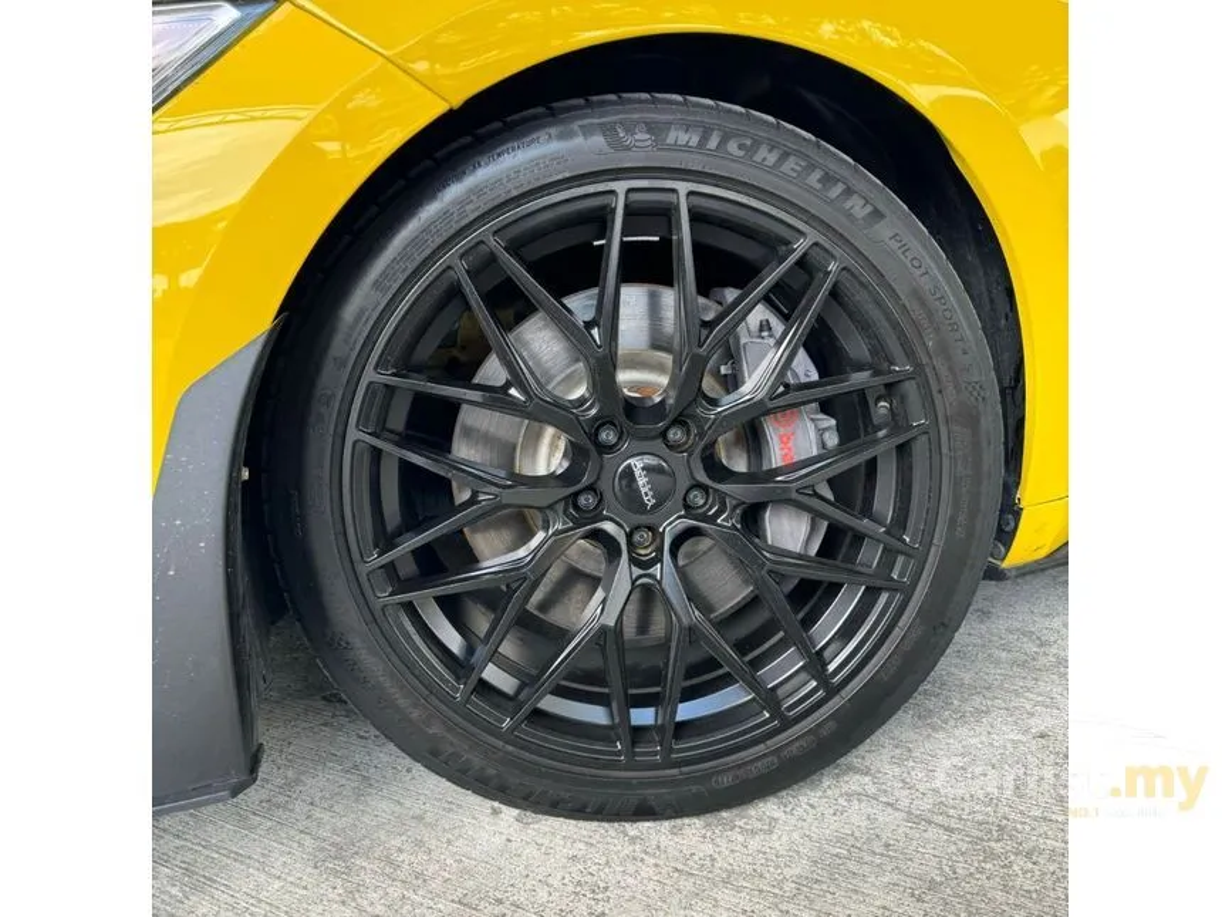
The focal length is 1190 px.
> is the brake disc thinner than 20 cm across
no
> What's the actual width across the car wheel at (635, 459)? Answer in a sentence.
The breadth of the car wheel at (635, 459) is about 69.0 cm.
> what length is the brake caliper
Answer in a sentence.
In real life, the brake caliper is about 26.9 cm long.
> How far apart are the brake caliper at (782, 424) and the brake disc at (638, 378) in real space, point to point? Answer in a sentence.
The 3D distance between the brake caliper at (782, 424) and the brake disc at (638, 378) comes to 14.9 cm.
